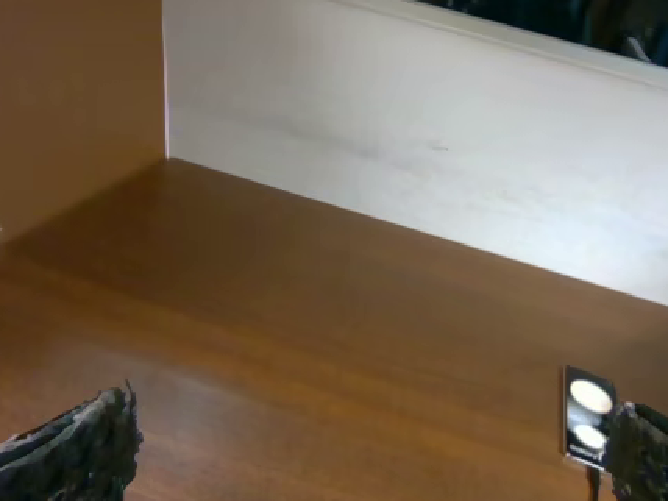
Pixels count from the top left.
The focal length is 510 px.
- the point at [22, 117] distance from viewpoint: 68.4 centimetres.
- the point at [462, 412] distance from viewpoint: 58.6 centimetres.
- the point at [92, 331] distance from viewpoint: 60.4 centimetres.
- the point at [401, 184] distance from viewpoint: 93.5 centimetres.
- the point at [470, 445] distance from viewpoint: 54.7 centimetres.
- the point at [509, 376] distance from viewpoint: 65.3 centimetres.
- the point at [564, 392] depth value: 64.1 centimetres.
